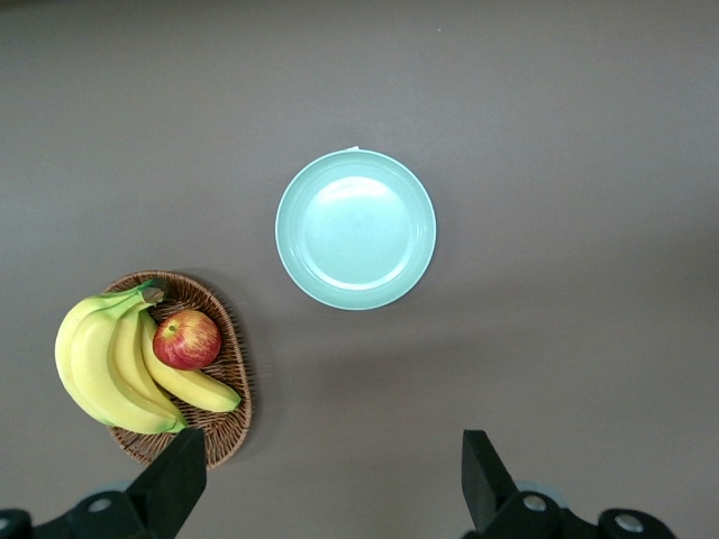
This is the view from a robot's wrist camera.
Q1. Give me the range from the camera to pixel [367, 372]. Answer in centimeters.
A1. 58.5

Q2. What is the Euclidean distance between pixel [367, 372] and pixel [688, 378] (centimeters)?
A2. 41.9

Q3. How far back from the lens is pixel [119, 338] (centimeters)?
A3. 50.8

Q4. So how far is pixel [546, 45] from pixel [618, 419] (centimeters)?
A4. 48.7

